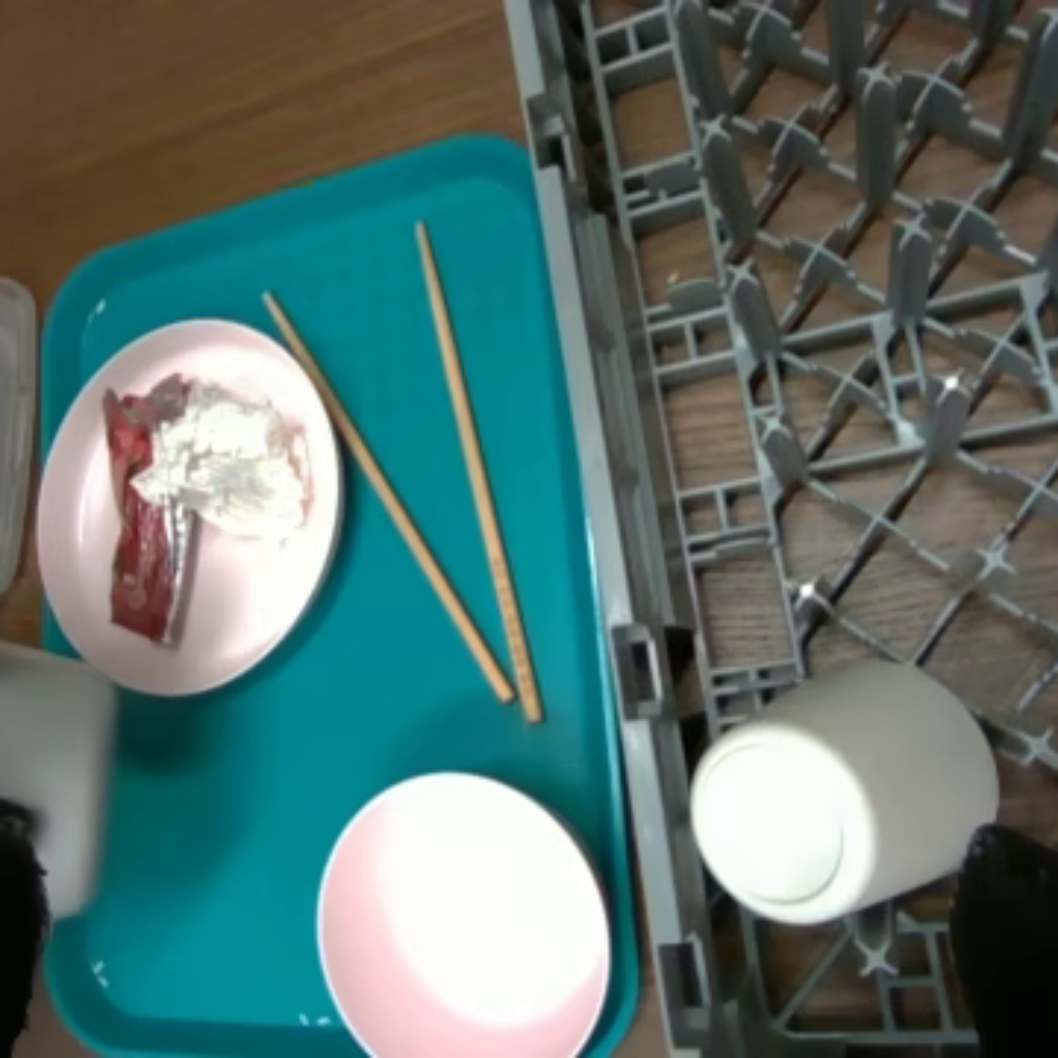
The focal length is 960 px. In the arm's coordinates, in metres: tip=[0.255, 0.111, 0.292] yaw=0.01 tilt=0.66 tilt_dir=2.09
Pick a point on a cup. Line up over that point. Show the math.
Cup: at (844, 789)
Spot straight below the gripper: (732, 732)
Gap right in the picture ≈ 0.030 m
Gap up in the picture ≈ -0.013 m
Picture right, in the arm's axes = (cos(yaw), sin(yaw)) = (cos(0.01), sin(0.01)) = (1.000, 0.010)
Picture up, in the arm's axes = (-sin(yaw), cos(yaw)) = (-0.010, 1.000)
Move = gap right × picture right + gap up × picture up = 0.030 × (1.000, 0.010) + (-0.013) × (-0.010, 1.000) = (0.030, -0.013) m
Target = tip + move = (0.255, 0.111) + (0.030, -0.013) = (0.285, 0.098) m
Length of the move = √(0.030² + (-0.013)²) = 0.033 m
Lined up before the move (within 0.02 m)? 0.033 ≥ 0.02, so no
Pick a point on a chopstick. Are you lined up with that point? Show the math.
Chopstick: at (330, 398)
Spot straight below the gripper: (732, 732)
Gap right in the picture ≈ -0.200 m
Gap up in the picture ≈ 0.145 m
Picture right, in the arm's axes = (cos(yaw), sin(yaw)) = (cos(0.01), sin(0.01)) = (1.000, 0.010)
Picture up, in the arm's axes = (-sin(yaw), cos(yaw)) = (-0.010, 1.000)
Move = gap right × picture right + gap up × picture up = -0.200 × (1.000, 0.010) + 0.145 × (-0.010, 1.000) = (-0.201, 0.143) m
Target = tip + move = (0.255, 0.111) + (-0.201, 0.143) = (0.054, 0.254) m
Length of the move = √((-0.201)² + 0.143²) = 0.247 m
Lined up (within 0.02 m)? 0.247 ≥ 0.02, so no
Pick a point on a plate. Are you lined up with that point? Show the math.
Plate: at (257, 577)
Spot straight below the gripper: (732, 732)
Gap right in the picture ≈ -0.237 m
Gap up in the picture ≈ 0.058 m
Picture right, in the arm's axes = (cos(yaw), sin(yaw)) = (cos(0.01), sin(0.01)) = (1.000, 0.010)
Picture up, in the arm's axes = (-sin(yaw), cos(yaw)) = (-0.010, 1.000)
Move = gap right × picture right + gap up × picture up = -0.237 × (1.000, 0.010) + 0.058 × (-0.010, 1.000) = (-0.238, 0.056) m
Target = tip + move = (0.255, 0.111) + (-0.238, 0.056) = (0.017, 0.167) m
Length of the move = √((-0.238)² + 0.056²) = 0.244 m
Lined up (within 0.02 m)? 0.244 ≥ 0.02, so no
